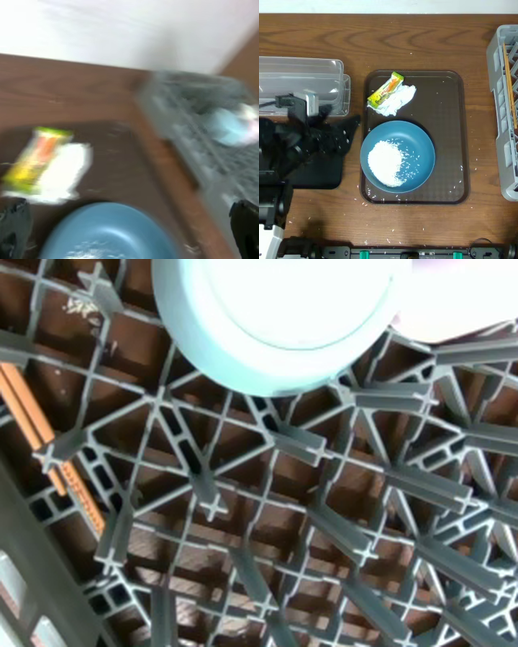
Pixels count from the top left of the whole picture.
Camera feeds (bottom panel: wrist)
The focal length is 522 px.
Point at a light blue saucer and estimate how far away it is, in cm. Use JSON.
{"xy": [279, 295], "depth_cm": 20.9}
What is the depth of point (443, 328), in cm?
25.9
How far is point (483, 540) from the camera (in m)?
0.338
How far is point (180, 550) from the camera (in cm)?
32.1
